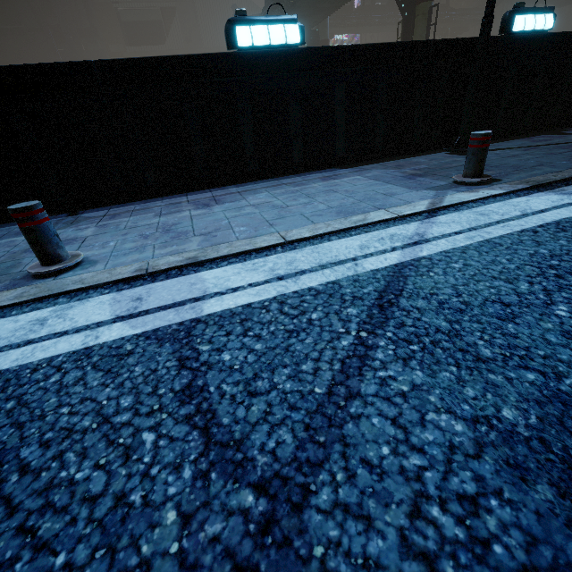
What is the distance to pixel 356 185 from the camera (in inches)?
173

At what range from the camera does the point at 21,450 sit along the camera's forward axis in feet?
3.71

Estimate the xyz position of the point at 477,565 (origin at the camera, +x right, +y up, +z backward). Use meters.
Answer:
(0.49, -0.71, -0.73)

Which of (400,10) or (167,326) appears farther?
(400,10)

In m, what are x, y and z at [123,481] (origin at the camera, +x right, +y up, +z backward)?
(-0.56, -0.68, -0.99)

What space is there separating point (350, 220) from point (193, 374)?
226cm

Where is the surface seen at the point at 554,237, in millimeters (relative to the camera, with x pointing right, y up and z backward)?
(2109, 383, -2246)

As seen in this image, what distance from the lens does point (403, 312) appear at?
164 centimetres

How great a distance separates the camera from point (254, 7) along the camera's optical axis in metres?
47.8

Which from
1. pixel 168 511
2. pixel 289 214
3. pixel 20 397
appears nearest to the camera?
pixel 168 511

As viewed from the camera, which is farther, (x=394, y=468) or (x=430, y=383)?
(x=430, y=383)

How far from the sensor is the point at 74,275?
2.54 metres

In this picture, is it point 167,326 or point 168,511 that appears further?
point 167,326

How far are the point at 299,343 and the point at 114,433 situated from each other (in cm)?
89

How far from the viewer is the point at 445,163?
5.19m

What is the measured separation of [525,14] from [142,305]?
9166 millimetres

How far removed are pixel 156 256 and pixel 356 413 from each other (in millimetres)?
2335

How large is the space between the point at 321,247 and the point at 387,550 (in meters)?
2.12

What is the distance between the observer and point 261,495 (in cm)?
91

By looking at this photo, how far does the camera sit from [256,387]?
50.5 inches

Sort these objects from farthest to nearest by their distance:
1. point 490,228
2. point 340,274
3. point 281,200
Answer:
point 281,200 > point 490,228 > point 340,274

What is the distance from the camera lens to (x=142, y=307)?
1.97 metres

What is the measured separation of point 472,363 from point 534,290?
81 cm
